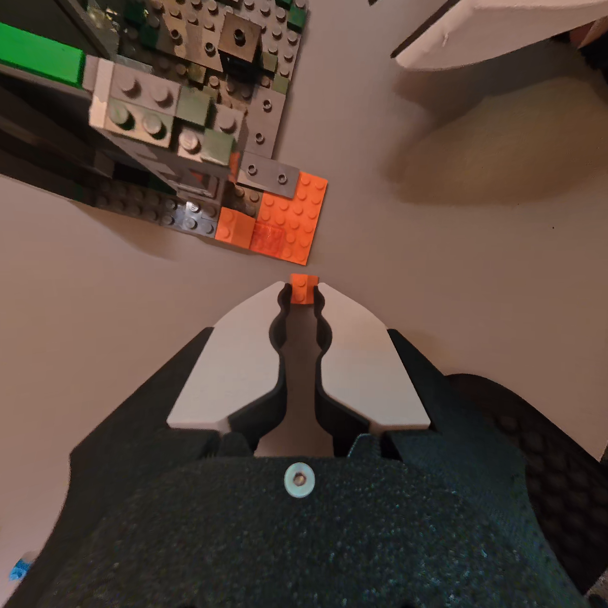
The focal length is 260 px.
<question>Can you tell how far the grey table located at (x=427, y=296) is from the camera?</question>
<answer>Somewhere near 15.8 cm.</answer>
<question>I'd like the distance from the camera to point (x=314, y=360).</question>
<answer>It's roughly 15.5 cm from the lens.</answer>
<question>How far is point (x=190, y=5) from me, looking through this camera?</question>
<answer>It's about 12.5 cm away.</answer>
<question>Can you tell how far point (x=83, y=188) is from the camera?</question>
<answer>About 12.1 cm.</answer>
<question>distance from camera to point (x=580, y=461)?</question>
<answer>Estimated at 16.0 cm.</answer>
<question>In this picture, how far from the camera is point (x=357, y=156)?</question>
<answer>It's roughly 14.5 cm from the lens.</answer>
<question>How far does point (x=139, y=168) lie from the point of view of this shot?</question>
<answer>It's about 12.8 cm away.</answer>
